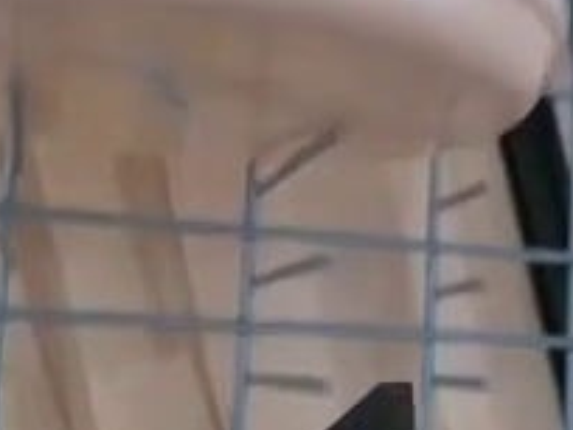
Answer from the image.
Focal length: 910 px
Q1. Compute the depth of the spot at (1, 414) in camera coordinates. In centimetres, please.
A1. 32.8 centimetres

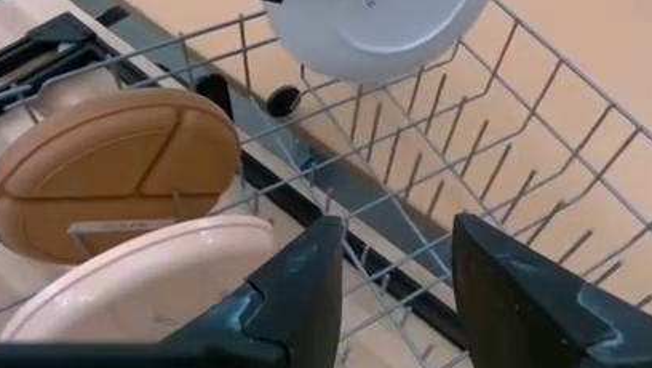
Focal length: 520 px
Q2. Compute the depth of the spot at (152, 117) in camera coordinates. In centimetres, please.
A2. 34.9 centimetres

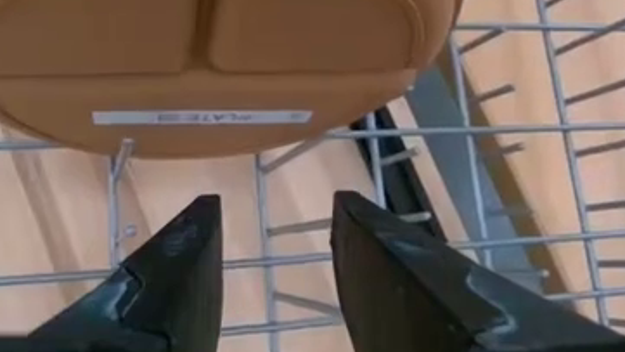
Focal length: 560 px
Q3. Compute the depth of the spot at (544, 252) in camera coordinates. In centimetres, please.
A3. 39.1 centimetres

